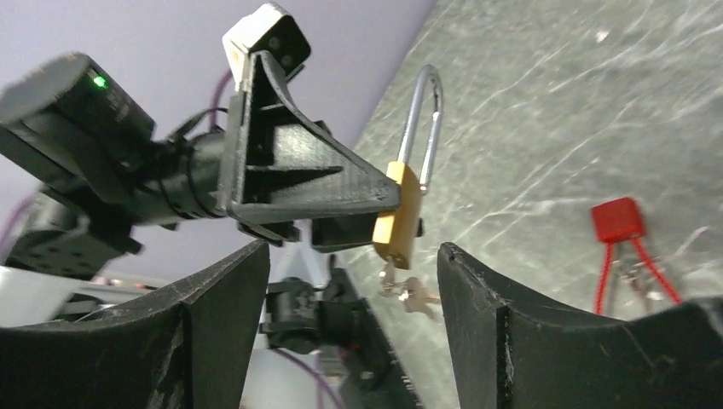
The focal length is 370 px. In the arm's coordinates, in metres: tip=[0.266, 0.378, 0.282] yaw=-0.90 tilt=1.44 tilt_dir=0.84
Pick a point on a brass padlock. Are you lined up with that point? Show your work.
Brass padlock: pixel (397, 223)
Going straight down, the gripper lands at: (629, 322)
Error right in the image ≈ -0.010 m
Error up in the image ≈ 0.024 m
Image right, in the arm's axes = (cos(yaw), sin(yaw)) = (cos(-0.90), sin(-0.90)) = (0.622, -0.783)
Image up, in the arm's axes = (-sin(yaw), cos(yaw)) = (0.783, 0.622)
Move = error right × image right + error up × image up = -0.010 × (0.622, -0.783) + 0.024 × (0.783, 0.622) = (0.013, 0.023) m
Goal = tip + move = (0.266, 0.378) + (0.013, 0.023) = (0.279, 0.401) m
Distance to move = √(0.013² + 0.023²) = 0.026 m
Lined up (within 0.02 m)? 0.026 ≥ 0.02, so no
